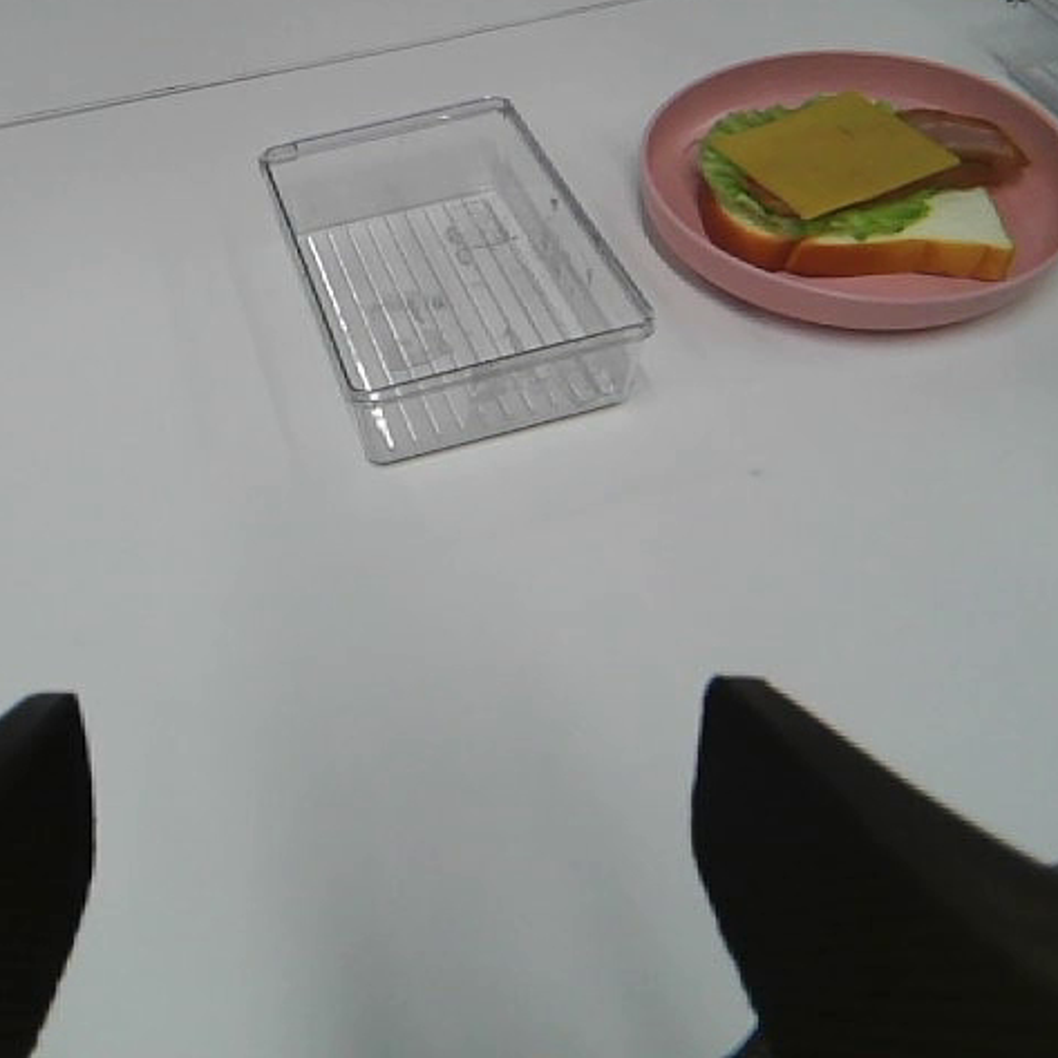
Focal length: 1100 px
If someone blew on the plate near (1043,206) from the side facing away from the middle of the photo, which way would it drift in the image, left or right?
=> Left.
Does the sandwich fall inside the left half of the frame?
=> No.
